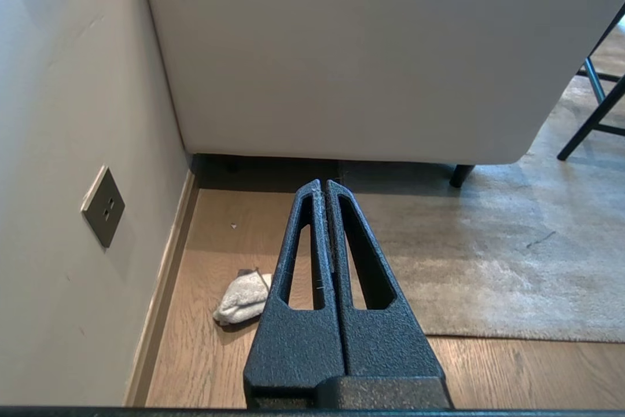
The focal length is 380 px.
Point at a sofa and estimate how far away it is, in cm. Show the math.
Location: (354, 75)
Edges: (168, 83), (568, 83)
Size in the image = 568 - 168 = 400 px
Real size ≈ 82.6 cm
Depth = focal length · real size / size in the image = 380 · 82.6 / 400 = 78.5 cm
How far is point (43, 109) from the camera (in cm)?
39.2
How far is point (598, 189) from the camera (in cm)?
110.5
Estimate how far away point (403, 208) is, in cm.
102.7
